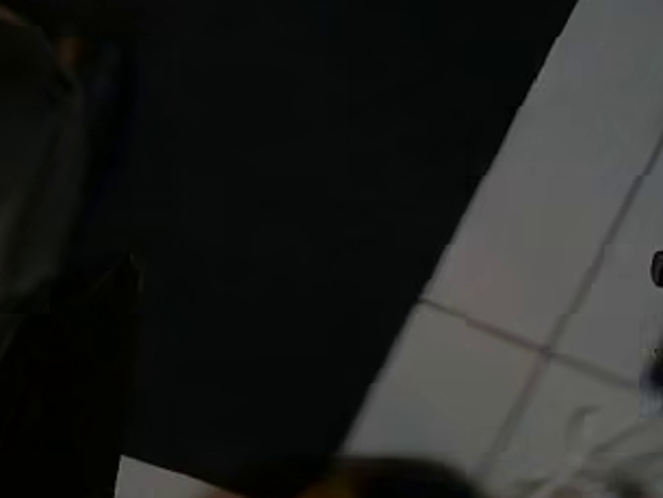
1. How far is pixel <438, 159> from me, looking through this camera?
Close to 64.3 cm.
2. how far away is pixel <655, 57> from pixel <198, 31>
Straight line: 34.0 cm.
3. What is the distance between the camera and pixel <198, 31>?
Its depth is about 58.3 cm.
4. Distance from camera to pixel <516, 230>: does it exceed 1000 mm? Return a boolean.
False
